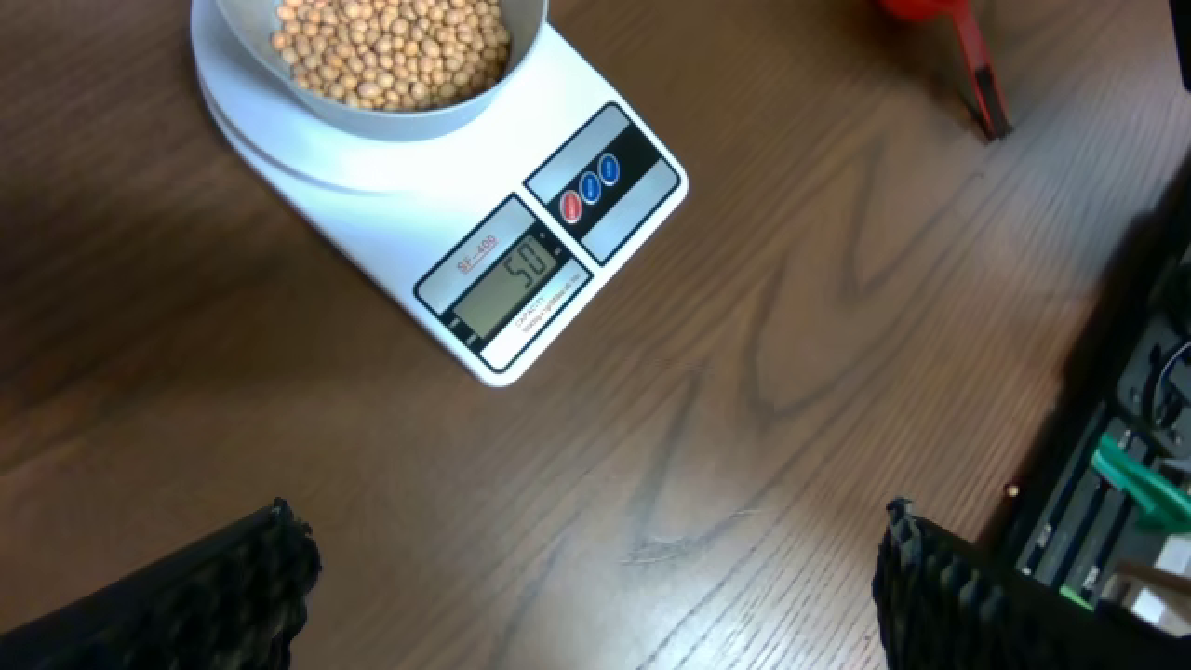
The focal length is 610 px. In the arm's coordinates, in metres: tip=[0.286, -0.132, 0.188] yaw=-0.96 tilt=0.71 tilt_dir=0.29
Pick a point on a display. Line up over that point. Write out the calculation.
Display: pixel (523, 268)
Where the gripper would land: (486, 491)
Offset right in the image ≈ 0.011 m
Offset up in the image ≈ 0.101 m
Image right, in the arm's axes = (cos(yaw), sin(yaw)) = (cos(-0.96), sin(-0.96)) = (0.574, -0.819)
Image up, in the arm's axes = (-sin(yaw), cos(yaw)) = (0.819, 0.574)
Move = offset right * image right + offset up * image up = 0.011 * (0.574, -0.819) + 0.101 * (0.819, 0.574) = (0.089, 0.049) m
Target = tip + move = (0.286, -0.132) + (0.089, 0.049) = (0.375, -0.083) m
Length of the move = sqrt(0.089^2 + 0.049^2) = 0.102 m
Already lined up (within 0.02 m)? 0.102 >= 0.02, so no
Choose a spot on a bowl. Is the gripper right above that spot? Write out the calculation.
Bowl: pixel (415, 121)
Where the gripper would land: (486, 491)
Offset right in the image ≈ -0.039 m
Offset up in the image ≈ 0.133 m
Image right, in the arm's axes = (cos(yaw), sin(yaw)) = (cos(-0.96), sin(-0.96)) = (0.574, -0.819)
Image up, in the arm's axes = (-sin(yaw), cos(yaw)) = (0.819, 0.574)
Move = offset right * image right + offset up * image up = -0.039 * (0.574, -0.819) + 0.133 * (0.819, 0.574) = (0.087, 0.108) m
Target = tip + move = (0.286, -0.132) + (0.087, 0.108) = (0.373, -0.024) m
Length of the move = sqrt(0.087^2 + 0.108^2) = 0.139 m
Lined up (within 0.02 m)? 0.139 >= 0.02, so no
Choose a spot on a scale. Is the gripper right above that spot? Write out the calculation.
Scale: pixel (494, 216)
Where the gripper would land: (486, 491)
Offset right in the image ≈ -0.005 m
Offset up in the image ≈ 0.124 m
Image right, in the arm's axes = (cos(yaw), sin(yaw)) = (cos(-0.96), sin(-0.96)) = (0.574, -0.819)
Image up, in the arm's axes = (-sin(yaw), cos(yaw)) = (0.819, 0.574)
Move = offset right * image right + offset up * image up = -0.005 * (0.574, -0.819) + 0.124 * (0.819, 0.574) = (0.099, 0.075) m
Target = tip + move = (0.286, -0.132) + (0.099, 0.075) = (0.385, -0.057) m
Length of the move = sqrt(0.099^2 + 0.075^2) = 0.124 m
Lined up (within 0.02 m)? 0.124 >= 0.02, so no
